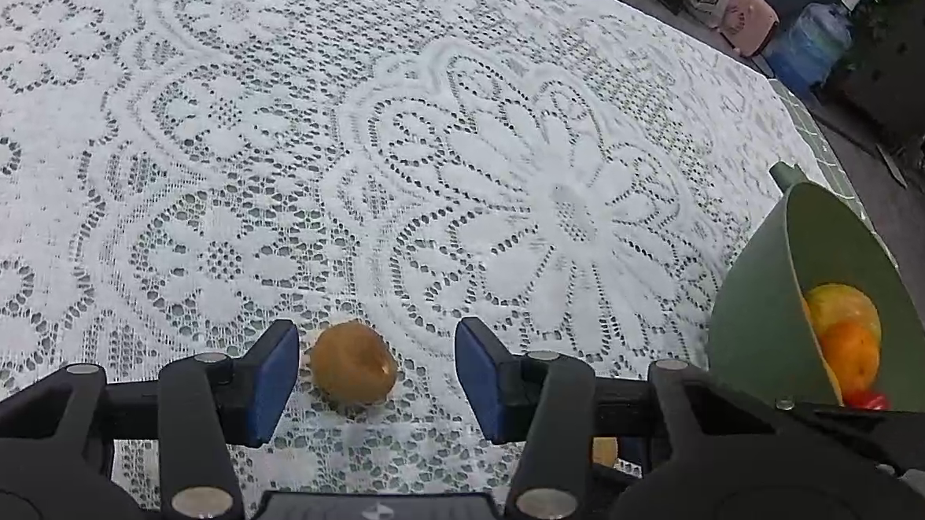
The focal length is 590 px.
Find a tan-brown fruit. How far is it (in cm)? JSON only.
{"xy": [352, 362], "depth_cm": 17.9}
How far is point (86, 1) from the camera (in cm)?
25.8
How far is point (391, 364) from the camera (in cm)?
18.5
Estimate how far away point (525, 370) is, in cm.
11.0
